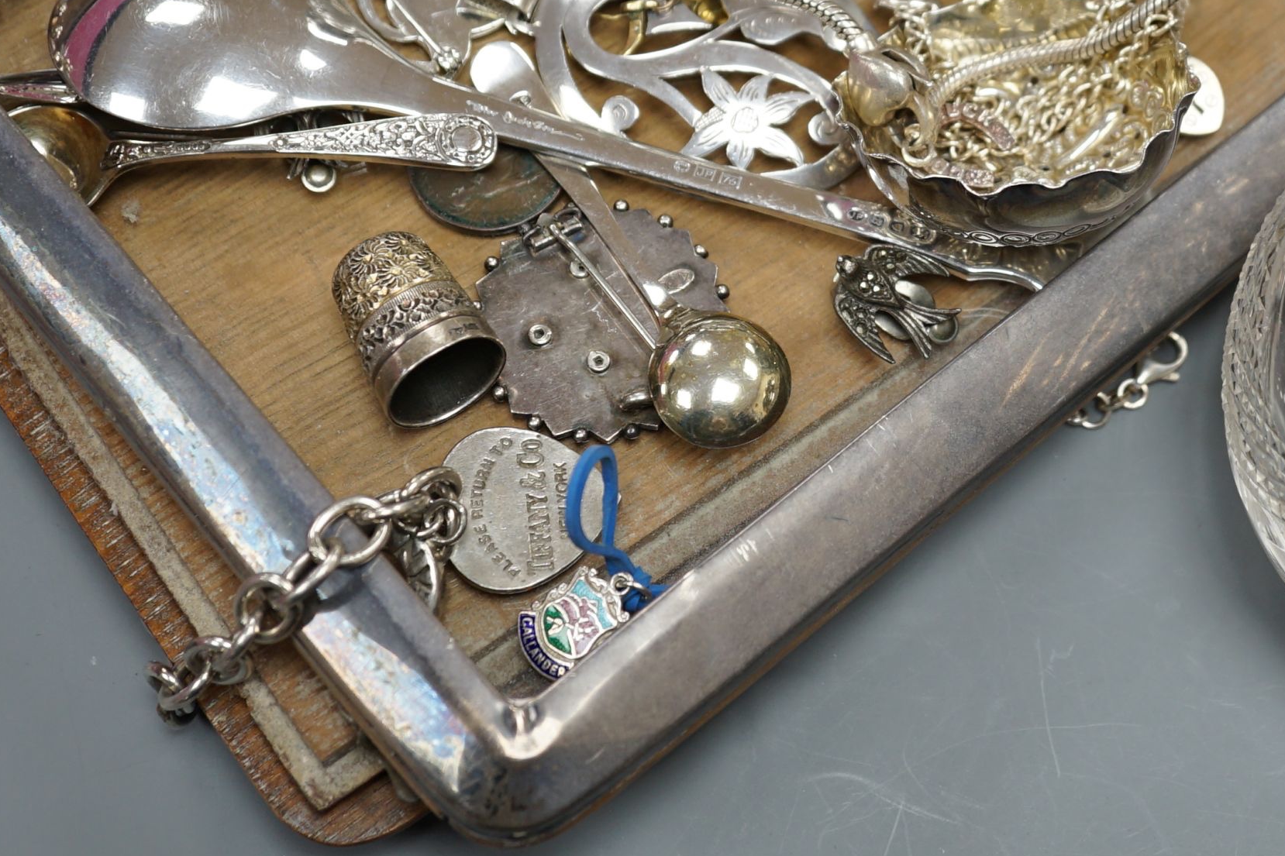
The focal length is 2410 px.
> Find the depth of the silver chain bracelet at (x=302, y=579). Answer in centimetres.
25.4
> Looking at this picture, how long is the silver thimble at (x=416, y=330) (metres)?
0.023
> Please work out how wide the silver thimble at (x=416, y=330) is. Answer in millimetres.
14
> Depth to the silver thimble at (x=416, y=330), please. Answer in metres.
0.272
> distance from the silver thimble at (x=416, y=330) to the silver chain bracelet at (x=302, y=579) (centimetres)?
3.2
